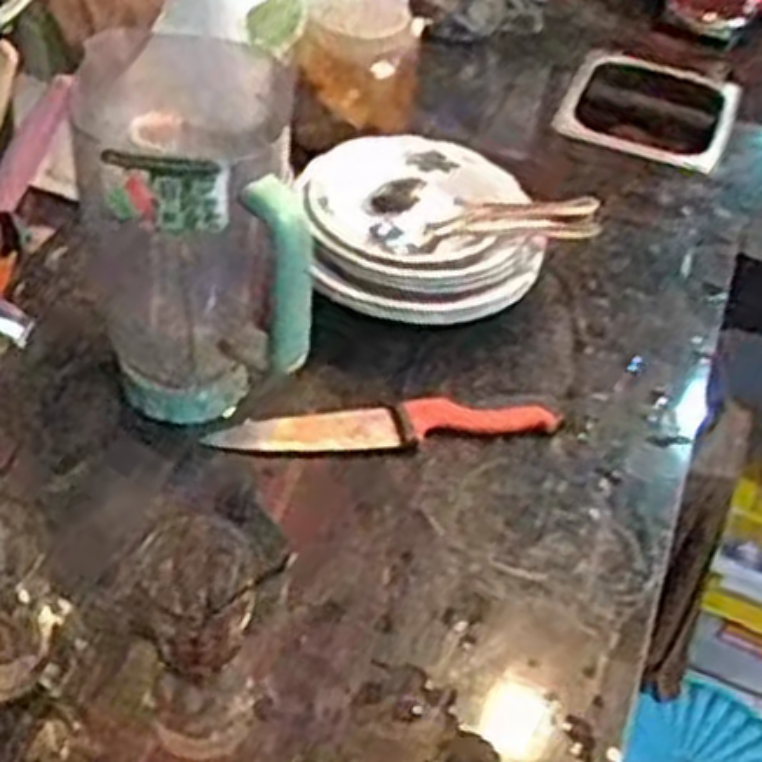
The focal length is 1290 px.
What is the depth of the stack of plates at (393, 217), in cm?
102.1
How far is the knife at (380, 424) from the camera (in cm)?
93.8
